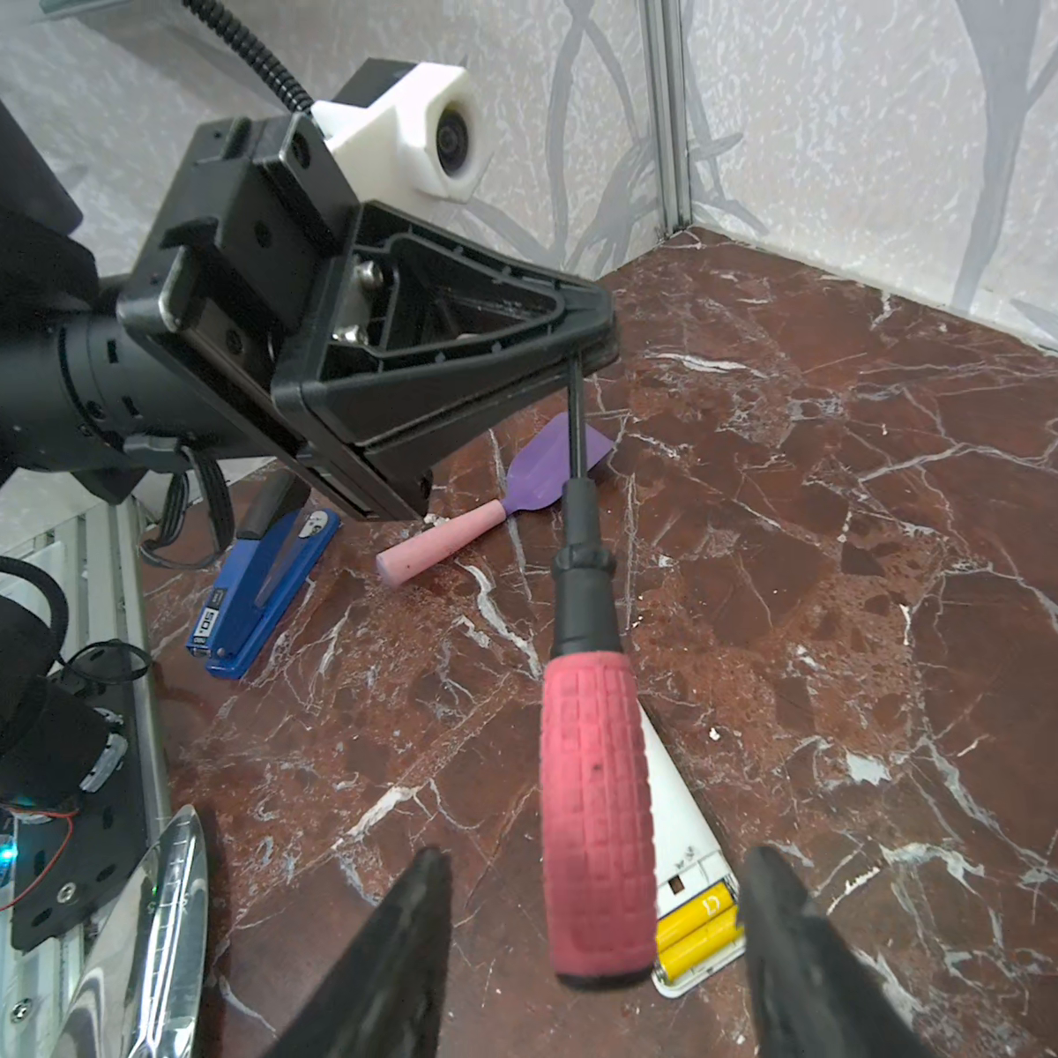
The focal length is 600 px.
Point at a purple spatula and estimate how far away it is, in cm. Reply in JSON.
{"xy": [536, 475], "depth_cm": 48.5}
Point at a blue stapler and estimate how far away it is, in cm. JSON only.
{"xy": [278, 548], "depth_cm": 46.9}
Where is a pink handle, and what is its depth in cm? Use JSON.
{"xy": [595, 795], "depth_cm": 10.8}
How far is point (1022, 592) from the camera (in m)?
0.35
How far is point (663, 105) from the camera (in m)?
0.71
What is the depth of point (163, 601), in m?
0.50
